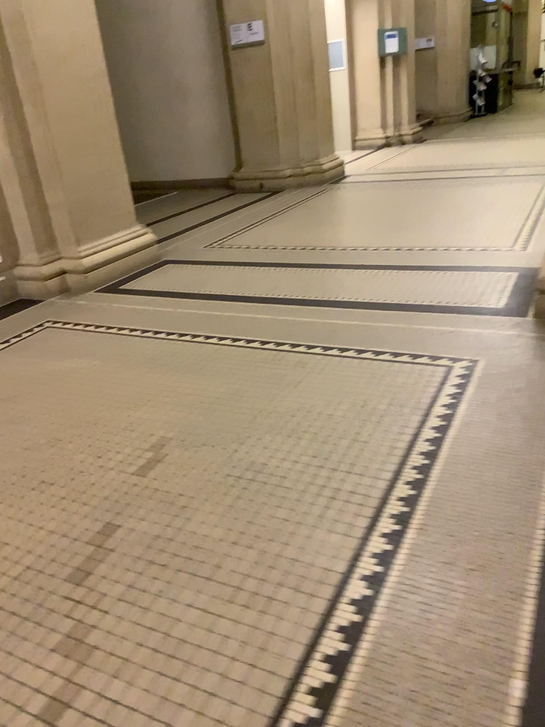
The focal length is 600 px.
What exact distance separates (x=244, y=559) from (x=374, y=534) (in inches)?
13.5

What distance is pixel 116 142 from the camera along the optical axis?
167 inches

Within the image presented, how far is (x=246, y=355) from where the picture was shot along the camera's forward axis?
109 inches

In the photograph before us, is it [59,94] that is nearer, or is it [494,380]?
[494,380]

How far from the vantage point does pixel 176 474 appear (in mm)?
1925

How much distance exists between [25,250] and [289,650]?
3383mm

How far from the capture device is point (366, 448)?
1938 millimetres

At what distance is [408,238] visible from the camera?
4.32m

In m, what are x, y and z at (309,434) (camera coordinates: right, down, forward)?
(0.13, 0.27, 2.06)

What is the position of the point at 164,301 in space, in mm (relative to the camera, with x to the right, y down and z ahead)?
(-643, -329, 3639)

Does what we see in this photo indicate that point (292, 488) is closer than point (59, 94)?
Yes

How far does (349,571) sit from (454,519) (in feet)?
1.09

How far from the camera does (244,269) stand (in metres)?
4.11

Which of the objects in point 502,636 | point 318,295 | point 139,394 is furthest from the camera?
point 318,295

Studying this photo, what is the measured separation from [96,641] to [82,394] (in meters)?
1.35

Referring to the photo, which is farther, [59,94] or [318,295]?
[59,94]

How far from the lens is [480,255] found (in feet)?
12.4

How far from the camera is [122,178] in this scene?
4.36 m

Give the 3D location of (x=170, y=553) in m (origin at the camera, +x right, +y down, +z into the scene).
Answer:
(-0.26, 0.52, 1.58)

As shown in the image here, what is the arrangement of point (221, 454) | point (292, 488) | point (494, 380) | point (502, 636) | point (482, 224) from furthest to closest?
1. point (482, 224)
2. point (494, 380)
3. point (221, 454)
4. point (292, 488)
5. point (502, 636)

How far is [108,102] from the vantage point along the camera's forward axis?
3943mm

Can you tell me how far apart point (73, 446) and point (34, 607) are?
758 mm

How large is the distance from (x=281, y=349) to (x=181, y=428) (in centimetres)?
75
